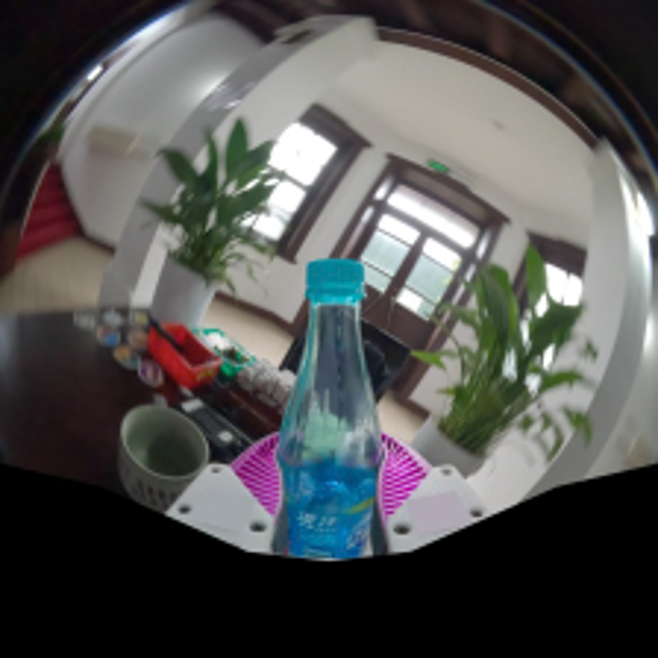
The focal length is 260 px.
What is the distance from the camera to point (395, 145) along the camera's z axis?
2.922 m

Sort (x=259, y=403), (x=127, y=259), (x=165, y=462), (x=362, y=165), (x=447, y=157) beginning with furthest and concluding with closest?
(x=362, y=165)
(x=447, y=157)
(x=127, y=259)
(x=259, y=403)
(x=165, y=462)

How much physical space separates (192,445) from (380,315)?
348.2 centimetres

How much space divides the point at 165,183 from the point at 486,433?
5.309 ft

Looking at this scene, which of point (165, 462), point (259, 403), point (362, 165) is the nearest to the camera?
point (165, 462)

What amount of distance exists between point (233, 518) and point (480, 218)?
3980mm

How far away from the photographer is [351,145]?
120.46 inches

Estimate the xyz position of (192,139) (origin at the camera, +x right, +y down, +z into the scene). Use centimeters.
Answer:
(-72.4, -98.5, 90.2)

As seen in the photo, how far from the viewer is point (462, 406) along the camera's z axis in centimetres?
44.2

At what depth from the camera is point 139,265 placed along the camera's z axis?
1.019 m

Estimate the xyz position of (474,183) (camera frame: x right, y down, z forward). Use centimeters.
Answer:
(197.4, -197.8, 268.5)

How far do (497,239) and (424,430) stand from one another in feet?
10.862

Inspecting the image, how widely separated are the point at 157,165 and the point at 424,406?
3.869 m

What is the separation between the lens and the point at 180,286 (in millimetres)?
499

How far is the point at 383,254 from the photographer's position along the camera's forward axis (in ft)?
11.554

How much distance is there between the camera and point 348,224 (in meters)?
3.257

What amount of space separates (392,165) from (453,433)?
3.617 m

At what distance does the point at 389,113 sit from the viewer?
2.316m

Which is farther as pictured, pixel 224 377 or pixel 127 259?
pixel 127 259

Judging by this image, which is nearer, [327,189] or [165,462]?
[165,462]

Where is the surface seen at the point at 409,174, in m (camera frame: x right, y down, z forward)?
(1.124, -2.174, 3.055)

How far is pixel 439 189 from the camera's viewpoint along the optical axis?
298.2 centimetres
